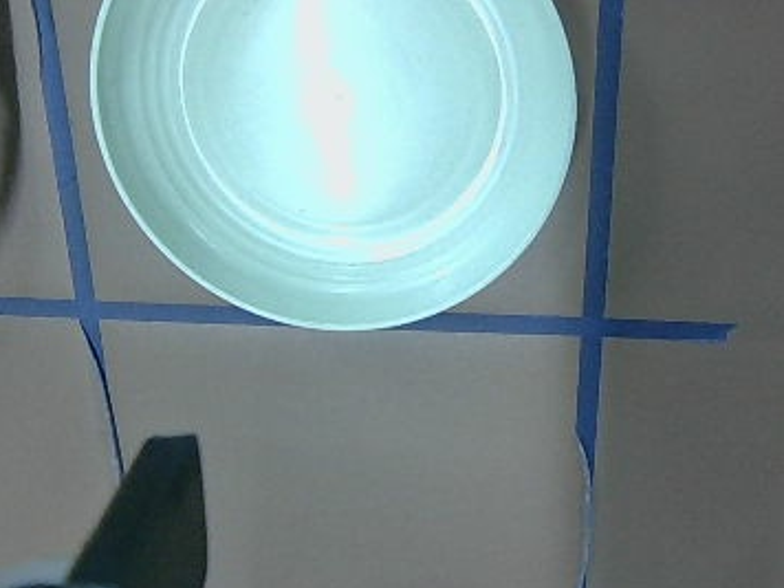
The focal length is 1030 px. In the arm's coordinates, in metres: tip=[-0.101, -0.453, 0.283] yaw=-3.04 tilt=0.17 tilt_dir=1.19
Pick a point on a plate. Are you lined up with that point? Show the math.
Plate: pixel (333, 78)
Going straight down, the gripper lands at: (531, 68)
Offset right in the picture: about -0.081 m
Offset up in the picture: about -0.006 m
Picture right, in the arm's axes = (cos(yaw), sin(yaw)) = (cos(-3.04), sin(-3.04)) = (-0.995, -0.101)
Picture up, in the arm's axes = (-sin(yaw), cos(yaw)) = (0.101, -0.995)
Move = offset right * picture right + offset up * picture up = -0.081 * (-0.995, -0.101) + (-0.006) * (0.101, -0.995) = (0.080, 0.014) m
Target = tip + move = (-0.101, -0.453) + (0.080, 0.014) = (-0.021, -0.439) m
Length of the move = sqrt(0.080^2 + 0.014^2) = 0.081 m
Lined up (within 0.02 m)? 0.081 >= 0.02, so no
